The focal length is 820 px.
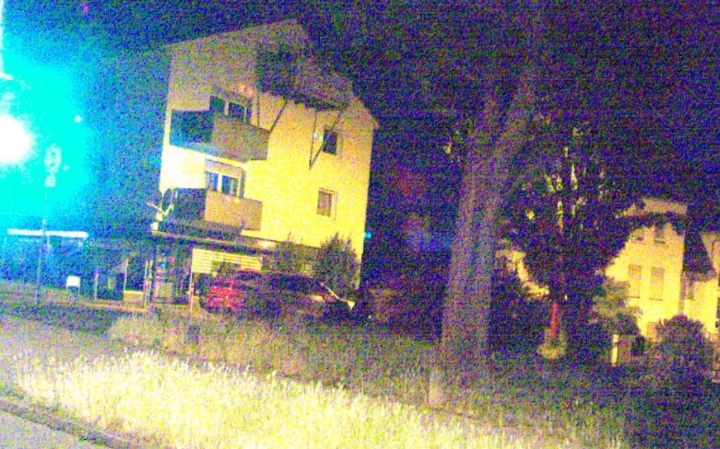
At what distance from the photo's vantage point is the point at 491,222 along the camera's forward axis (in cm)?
1198

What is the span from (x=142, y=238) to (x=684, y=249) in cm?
2573

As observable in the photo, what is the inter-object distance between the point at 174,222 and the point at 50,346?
1970 cm

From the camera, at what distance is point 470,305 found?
11.9 meters

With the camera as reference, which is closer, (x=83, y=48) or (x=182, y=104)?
(x=182, y=104)

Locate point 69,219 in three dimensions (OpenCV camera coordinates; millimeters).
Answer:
(-11191, -68, 35422)

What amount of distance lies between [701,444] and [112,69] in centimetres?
3013

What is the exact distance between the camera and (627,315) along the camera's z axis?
36377 mm

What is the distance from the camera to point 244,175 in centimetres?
3432

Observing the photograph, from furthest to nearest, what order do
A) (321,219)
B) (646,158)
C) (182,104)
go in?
1. (321,219)
2. (182,104)
3. (646,158)

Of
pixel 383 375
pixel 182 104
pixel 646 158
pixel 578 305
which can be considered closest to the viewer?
pixel 383 375

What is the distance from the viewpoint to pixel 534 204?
20802 millimetres

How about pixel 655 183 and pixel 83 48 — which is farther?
pixel 83 48

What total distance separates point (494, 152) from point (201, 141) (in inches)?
829

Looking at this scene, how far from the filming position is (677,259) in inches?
1580

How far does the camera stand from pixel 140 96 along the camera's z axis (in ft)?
108

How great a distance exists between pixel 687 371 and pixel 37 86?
31.4 m

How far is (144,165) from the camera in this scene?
32189 millimetres

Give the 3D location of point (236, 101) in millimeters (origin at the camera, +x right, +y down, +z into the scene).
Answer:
(-4595, -4563, 34150)

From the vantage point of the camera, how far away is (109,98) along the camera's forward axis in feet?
113

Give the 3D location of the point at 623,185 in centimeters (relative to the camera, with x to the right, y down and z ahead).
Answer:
(715, -108, 2153)

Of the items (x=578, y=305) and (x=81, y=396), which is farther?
(x=578, y=305)

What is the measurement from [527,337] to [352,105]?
19.7 metres
